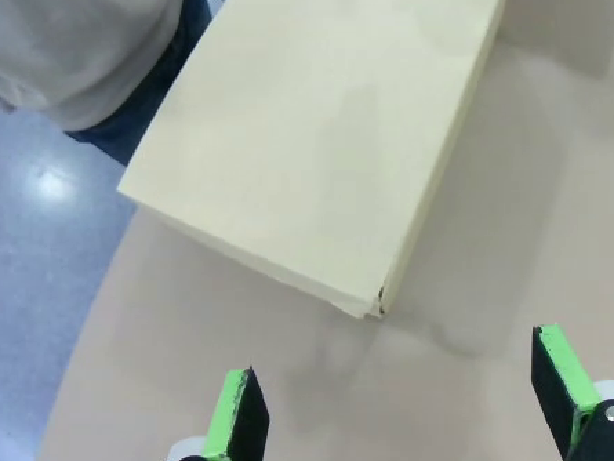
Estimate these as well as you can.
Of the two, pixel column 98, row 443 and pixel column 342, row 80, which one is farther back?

In this photo, of pixel column 98, row 443 and pixel column 342, row 80, the more distant one is pixel column 98, row 443.

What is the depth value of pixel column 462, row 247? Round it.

From the viewpoint of this photo, pixel column 462, row 247 is 0.44 m away.

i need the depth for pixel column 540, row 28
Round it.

The range from the camera to pixel column 540, row 28 is 0.47 m.

